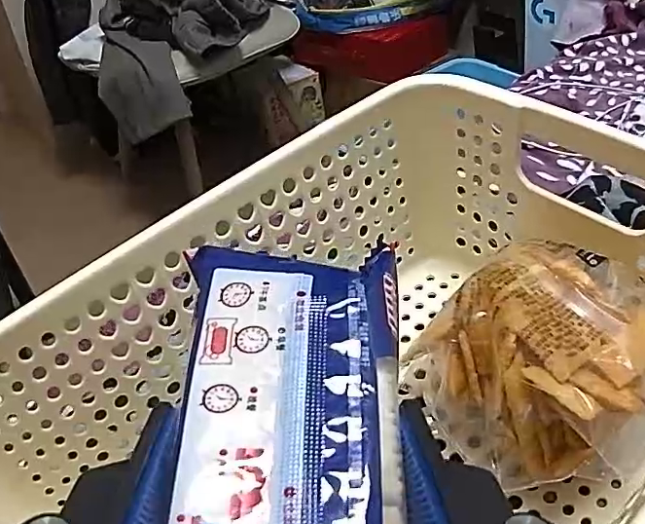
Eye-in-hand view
Figure out the depth difference between the point at (607, 290) and the closer point at (227, 452)
Use a full sentence. The point at (607, 290) is more remote from the camera than the point at (227, 452) by 103 mm.
Of the point at (94, 439) and the point at (304, 49), which has the smaller depth? Use a full sentence. Between the point at (94, 439) and the point at (304, 49), the one closer to the camera is the point at (94, 439).
Now determine: the point at (423, 254) or the point at (15, 205), which is farther from the camera? Use a full sentence. Comparing the point at (423, 254) with the point at (15, 205), the object at greater depth is the point at (15, 205).
Range to the point at (281, 427)? Use a full sentence. The range from the camera to the point at (281, 427) is 108 mm.
Could you work out the distance between the point at (281, 427) and the point at (304, 49)? Use a full sentence. A straight line from the point at (281, 427) to the point at (304, 49) would be 1691 mm long.
